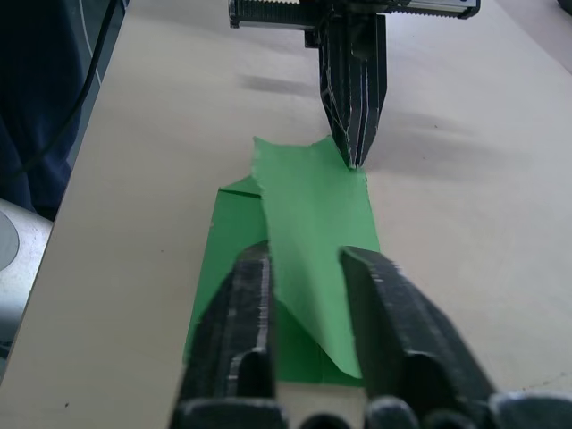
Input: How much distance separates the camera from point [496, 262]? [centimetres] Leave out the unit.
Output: 16.7
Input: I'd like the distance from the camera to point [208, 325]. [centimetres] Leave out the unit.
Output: 6.4
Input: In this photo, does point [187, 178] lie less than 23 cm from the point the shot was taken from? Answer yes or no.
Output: yes
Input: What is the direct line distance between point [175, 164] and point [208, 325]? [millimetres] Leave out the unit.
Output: 109
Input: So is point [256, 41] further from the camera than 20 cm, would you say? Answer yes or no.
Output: yes
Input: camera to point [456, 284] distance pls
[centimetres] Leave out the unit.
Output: 15.3
